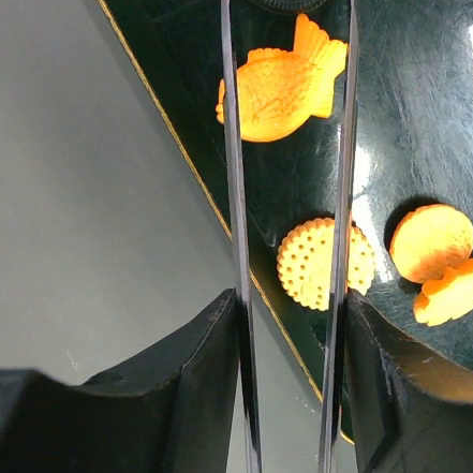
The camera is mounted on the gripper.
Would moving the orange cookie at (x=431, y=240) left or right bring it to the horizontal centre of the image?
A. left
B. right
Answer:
A.
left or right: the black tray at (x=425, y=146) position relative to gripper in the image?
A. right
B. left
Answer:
A.
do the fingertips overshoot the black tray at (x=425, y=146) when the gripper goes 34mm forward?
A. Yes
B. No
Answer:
B.
